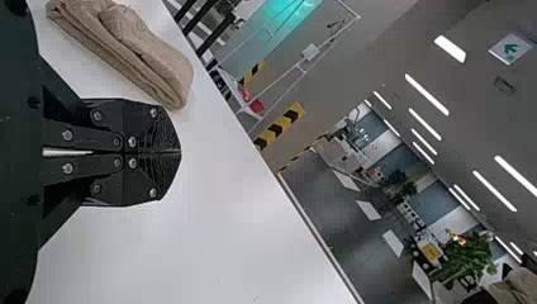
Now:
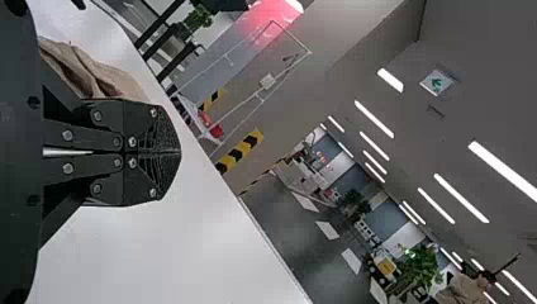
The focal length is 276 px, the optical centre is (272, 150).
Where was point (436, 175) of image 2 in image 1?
[497, 157]
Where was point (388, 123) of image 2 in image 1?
[443, 99]
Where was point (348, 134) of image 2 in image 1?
[396, 111]
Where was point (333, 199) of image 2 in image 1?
[376, 179]
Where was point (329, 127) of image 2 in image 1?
[375, 103]
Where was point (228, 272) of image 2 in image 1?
[258, 256]
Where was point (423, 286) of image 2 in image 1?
[472, 275]
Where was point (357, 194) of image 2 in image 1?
[402, 175]
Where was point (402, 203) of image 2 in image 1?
[452, 186]
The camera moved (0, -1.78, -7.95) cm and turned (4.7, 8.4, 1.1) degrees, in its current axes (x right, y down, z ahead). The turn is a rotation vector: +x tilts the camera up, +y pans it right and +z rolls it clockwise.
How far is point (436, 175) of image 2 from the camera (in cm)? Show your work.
Match in image 1: (497, 157)
Lens distortion: small
Without the rotation = (497, 157) rotated by (-4.7, -8.4, -1.1) degrees = (438, 174)
Shift in x = 438 - 436 = 2 px, too small to triangulate
Estimated depth ≈ 582.9 cm
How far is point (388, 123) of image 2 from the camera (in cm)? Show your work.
Match in image 1: (443, 99)
Lens distortion: small
Without the rotation = (443, 99) rotated by (-4.7, -8.4, -1.1) degrees = (389, 122)
Shift in x = 389 - 388 = 1 px, too small to triangulate
Estimated depth ≈ 597.2 cm
